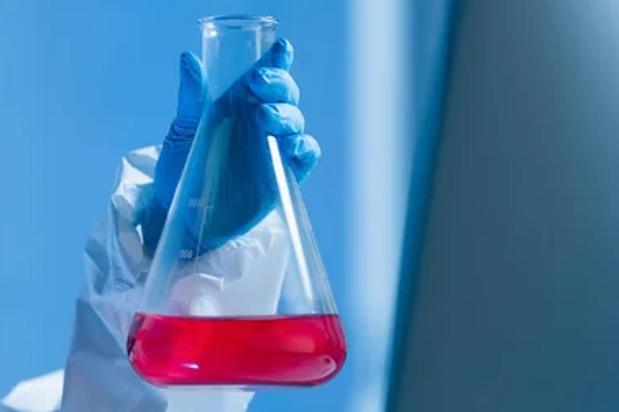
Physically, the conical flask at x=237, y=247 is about 17.0 centimetres in length.
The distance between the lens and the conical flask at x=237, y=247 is 84.0 centimetres.
